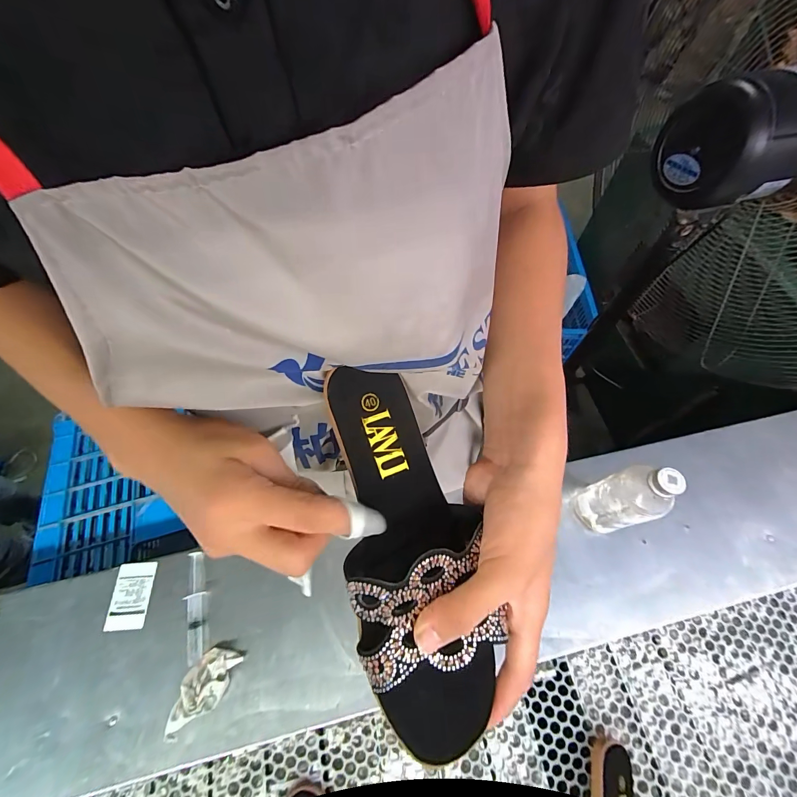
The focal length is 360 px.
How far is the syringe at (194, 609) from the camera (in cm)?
47.7
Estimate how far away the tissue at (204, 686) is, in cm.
43.4
